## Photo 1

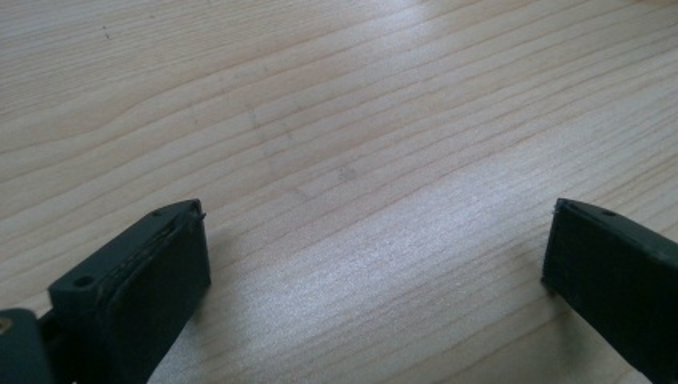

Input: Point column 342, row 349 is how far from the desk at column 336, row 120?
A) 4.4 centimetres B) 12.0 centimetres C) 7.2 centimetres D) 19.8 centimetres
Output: C) 7.2 centimetres
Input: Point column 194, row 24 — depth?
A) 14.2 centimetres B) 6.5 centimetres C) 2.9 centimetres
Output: A) 14.2 centimetres
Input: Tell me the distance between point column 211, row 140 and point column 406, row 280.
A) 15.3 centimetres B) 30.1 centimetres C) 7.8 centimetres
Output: C) 7.8 centimetres
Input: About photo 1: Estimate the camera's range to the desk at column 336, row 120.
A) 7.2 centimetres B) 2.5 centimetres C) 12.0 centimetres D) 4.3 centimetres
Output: C) 12.0 centimetres
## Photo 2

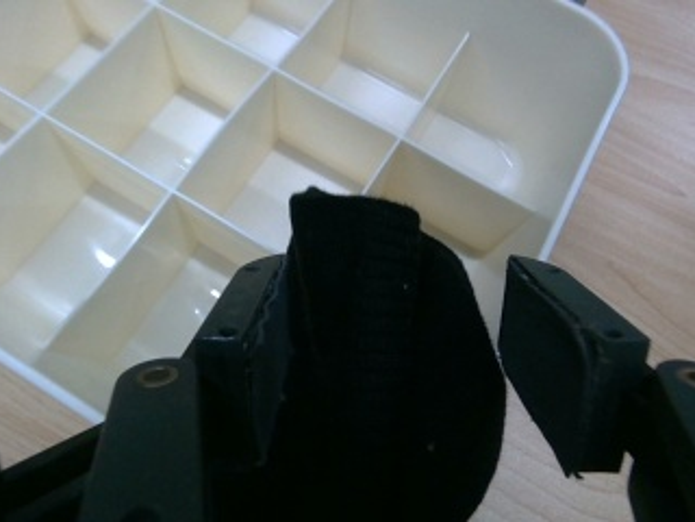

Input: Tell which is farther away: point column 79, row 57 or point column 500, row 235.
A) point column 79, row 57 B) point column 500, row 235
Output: A) point column 79, row 57
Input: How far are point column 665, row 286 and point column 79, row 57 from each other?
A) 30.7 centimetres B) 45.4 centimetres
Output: A) 30.7 centimetres
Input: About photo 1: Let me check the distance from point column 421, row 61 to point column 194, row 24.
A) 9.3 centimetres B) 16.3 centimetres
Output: A) 9.3 centimetres
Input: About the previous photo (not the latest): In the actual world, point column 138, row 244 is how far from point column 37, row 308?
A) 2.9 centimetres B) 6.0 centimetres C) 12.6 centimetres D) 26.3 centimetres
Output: B) 6.0 centimetres
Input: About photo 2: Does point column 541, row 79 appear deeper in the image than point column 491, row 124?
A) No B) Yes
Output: A) No
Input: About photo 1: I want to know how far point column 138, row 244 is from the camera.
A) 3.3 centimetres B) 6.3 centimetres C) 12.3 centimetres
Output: B) 6.3 centimetres
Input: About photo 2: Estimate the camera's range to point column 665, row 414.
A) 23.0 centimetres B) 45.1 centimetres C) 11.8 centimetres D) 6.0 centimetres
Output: D) 6.0 centimetres
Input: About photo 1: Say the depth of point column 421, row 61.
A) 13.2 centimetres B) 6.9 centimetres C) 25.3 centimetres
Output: A) 13.2 centimetres
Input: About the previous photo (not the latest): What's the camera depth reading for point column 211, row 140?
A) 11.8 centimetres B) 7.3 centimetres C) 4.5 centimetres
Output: A) 11.8 centimetres
